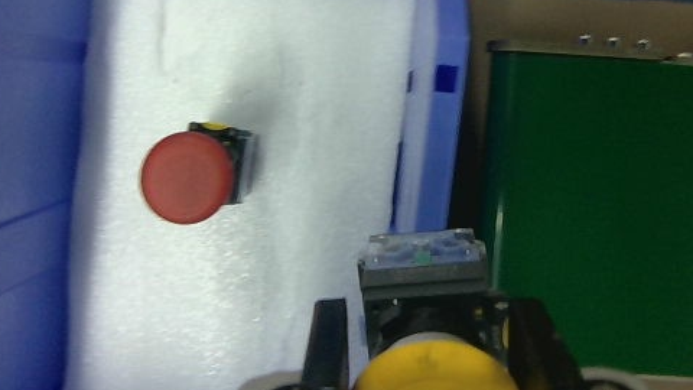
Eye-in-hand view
is the red cap over 3 inches wide No
How far away does the red cap sit from the point where this was shot? 10.9 inches
